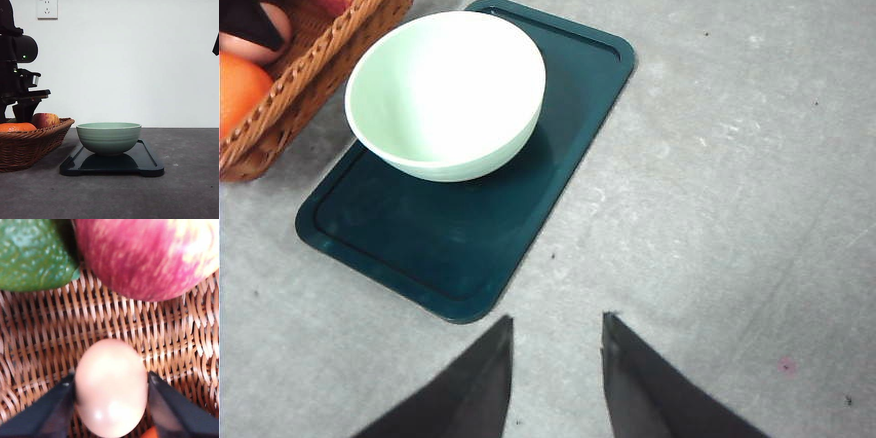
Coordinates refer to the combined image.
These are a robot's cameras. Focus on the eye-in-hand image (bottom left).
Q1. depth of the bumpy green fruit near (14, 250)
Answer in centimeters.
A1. ~8.4 cm

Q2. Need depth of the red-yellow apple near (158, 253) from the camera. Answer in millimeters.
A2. ~67 mm

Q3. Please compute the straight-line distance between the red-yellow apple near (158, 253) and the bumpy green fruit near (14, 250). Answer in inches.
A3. ~2.2 in

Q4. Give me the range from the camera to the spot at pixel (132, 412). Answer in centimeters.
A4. ~11.0 cm

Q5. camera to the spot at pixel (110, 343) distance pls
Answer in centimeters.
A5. ~11.3 cm

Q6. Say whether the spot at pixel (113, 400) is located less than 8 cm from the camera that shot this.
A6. no

